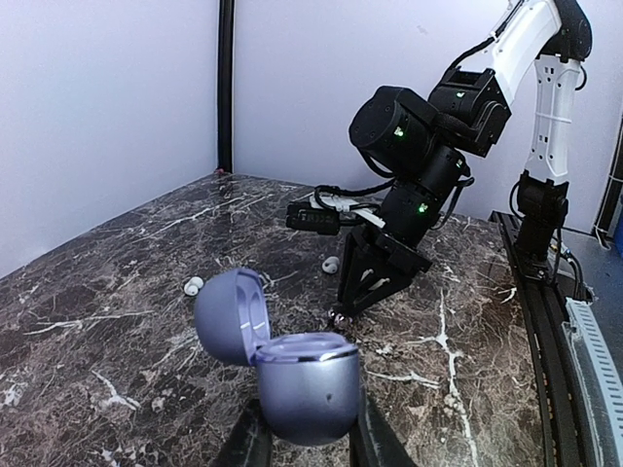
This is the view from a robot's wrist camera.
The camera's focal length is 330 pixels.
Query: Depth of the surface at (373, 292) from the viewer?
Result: 0.338 m
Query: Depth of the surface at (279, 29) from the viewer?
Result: 0.731 m
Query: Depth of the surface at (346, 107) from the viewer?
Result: 0.752 m
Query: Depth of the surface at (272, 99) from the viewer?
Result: 0.819 m
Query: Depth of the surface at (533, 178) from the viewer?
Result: 0.436 m
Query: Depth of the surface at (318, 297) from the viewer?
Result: 0.397 m
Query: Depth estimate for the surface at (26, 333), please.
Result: 0.284 m
